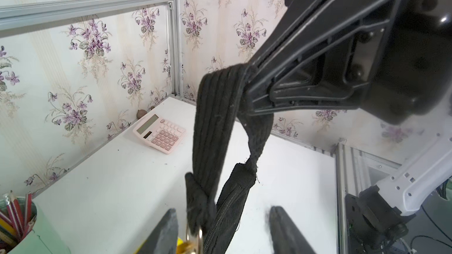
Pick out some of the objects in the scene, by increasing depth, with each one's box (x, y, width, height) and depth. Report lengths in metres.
pencil: [23, 193, 9, 38]; 0.318 m
pencil: [3, 194, 20, 45]; 0.320 m
pink calculator: [133, 113, 52, 41]; 0.672 m

